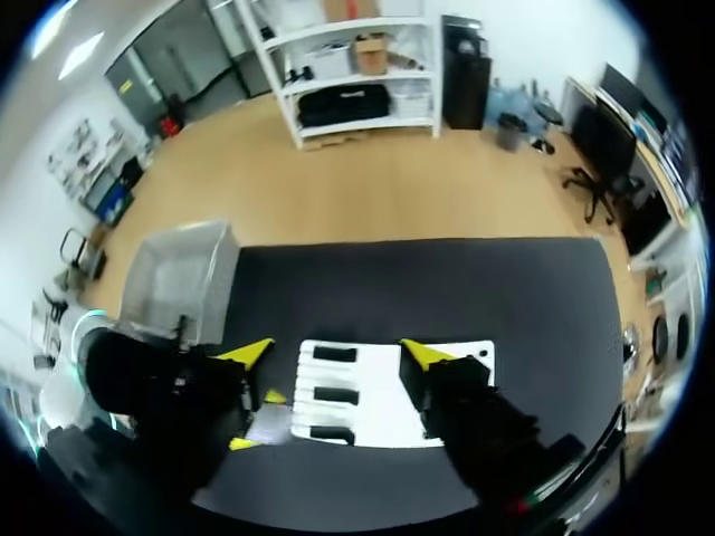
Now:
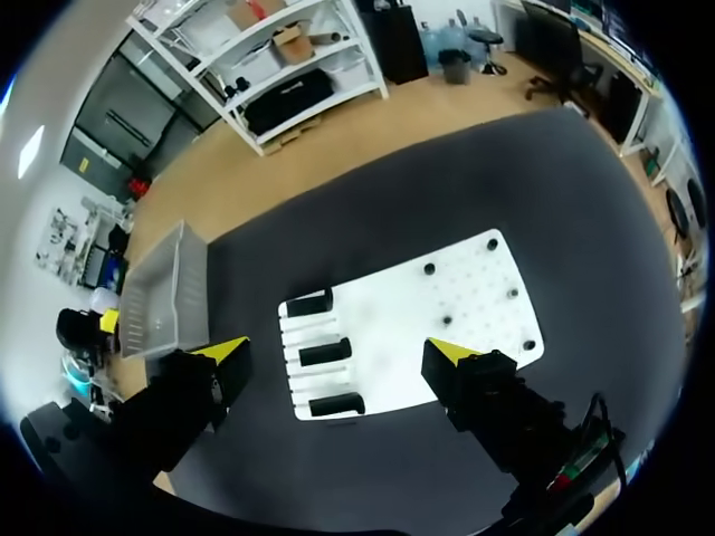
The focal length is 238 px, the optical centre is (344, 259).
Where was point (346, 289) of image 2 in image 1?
[366, 350]
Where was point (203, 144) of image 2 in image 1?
[245, 111]
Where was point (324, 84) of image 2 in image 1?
[383, 102]
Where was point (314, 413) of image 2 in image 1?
[312, 435]
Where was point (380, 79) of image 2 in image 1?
[437, 118]
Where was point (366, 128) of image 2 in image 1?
[407, 162]
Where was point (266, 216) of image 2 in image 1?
[308, 249]
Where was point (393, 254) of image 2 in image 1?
[411, 334]
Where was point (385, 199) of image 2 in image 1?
[419, 283]
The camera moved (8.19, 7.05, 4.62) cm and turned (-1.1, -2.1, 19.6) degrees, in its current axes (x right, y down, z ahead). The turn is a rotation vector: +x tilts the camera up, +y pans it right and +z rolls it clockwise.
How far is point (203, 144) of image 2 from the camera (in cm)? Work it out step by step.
In image 1: (245, 111)
Lens distortion: too large to triangulate
Depth ≈ 260.6 cm
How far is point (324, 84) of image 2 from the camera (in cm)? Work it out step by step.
In image 1: (383, 102)
Lens distortion: too large to triangulate
Depth ≈ 145.3 cm
